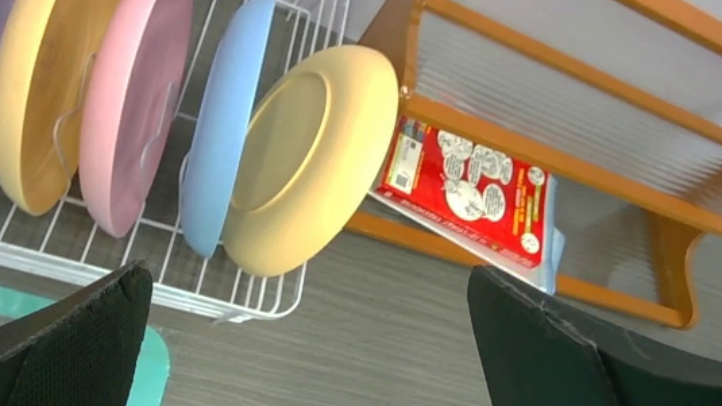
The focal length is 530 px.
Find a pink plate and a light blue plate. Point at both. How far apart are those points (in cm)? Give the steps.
Pink plate: at (134, 38), depth: about 28.7 cm
Light blue plate: at (207, 182), depth: about 31.7 cm
Difference across the image: about 8.4 cm
Depth difference = 31.7 - 28.7 = 3.0 cm
Straight-line distance = sqrt(difference across the image^2 + depth difference^2) = sqrt(8.4^2 + 3.0^2) = 8.9 cm
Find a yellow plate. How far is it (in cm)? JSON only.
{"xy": [33, 97], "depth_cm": 29.0}
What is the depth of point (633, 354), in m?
0.082
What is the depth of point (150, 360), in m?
0.410
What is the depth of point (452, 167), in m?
0.565
